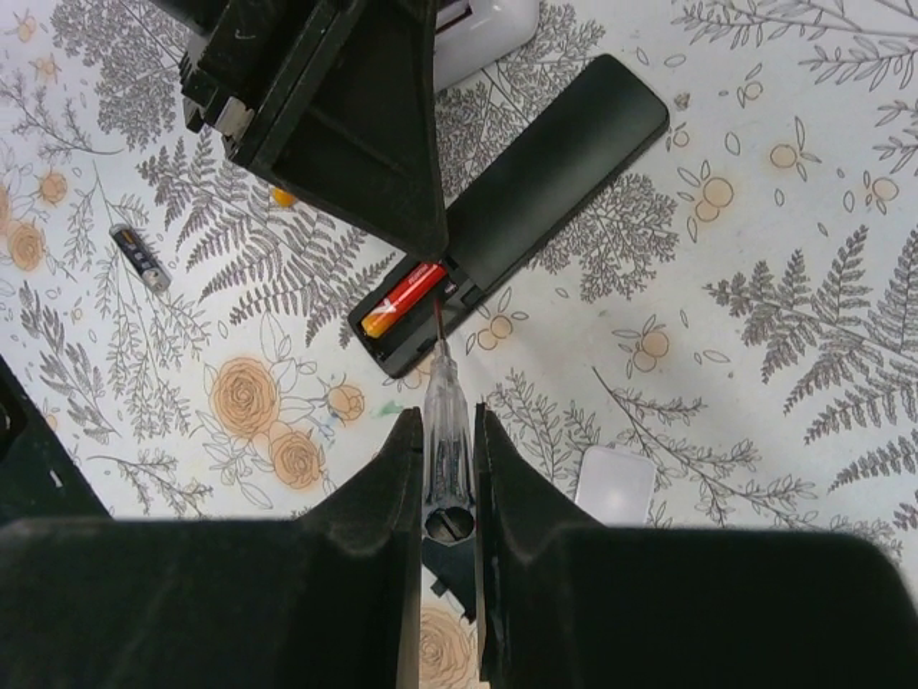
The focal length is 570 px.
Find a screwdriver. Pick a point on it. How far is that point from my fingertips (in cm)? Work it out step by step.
Where the fingertips would meet: at (454, 423), depth: about 14.9 cm
Screwdriver: at (448, 510), depth: about 11.8 cm
Ahead = object depth - fingertip depth = 11.8 - 14.9 = -3.1 cm
Right of the fingertips: about -0.1 cm
Down from the fingertips: about 1.4 cm
Total distance = sqrt(ahead^2 + right^2 + down^2) = sqrt((-3.1)^2 + (-0.1)^2 + 1.4^2) = 3.4 cm
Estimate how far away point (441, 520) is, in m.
0.117
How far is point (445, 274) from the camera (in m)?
0.231
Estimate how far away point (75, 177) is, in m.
0.311
